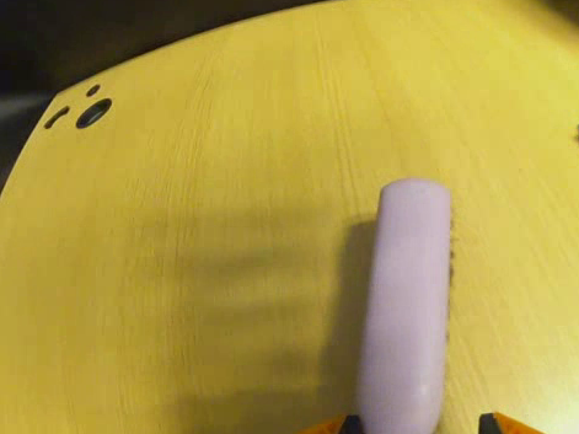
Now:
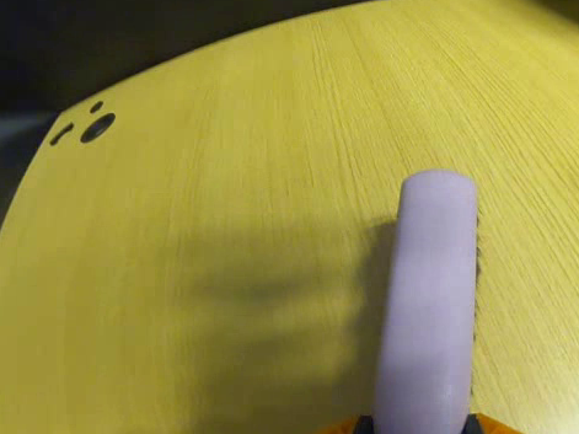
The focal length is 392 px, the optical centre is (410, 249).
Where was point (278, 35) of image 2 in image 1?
[281, 24]
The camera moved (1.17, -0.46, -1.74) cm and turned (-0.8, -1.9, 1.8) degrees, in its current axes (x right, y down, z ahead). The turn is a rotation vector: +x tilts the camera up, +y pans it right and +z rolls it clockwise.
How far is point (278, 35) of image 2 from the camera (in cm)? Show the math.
In image 1: (281, 24)
Lens distortion: too large to triangulate
Depth by eye ≈ 37.9 cm
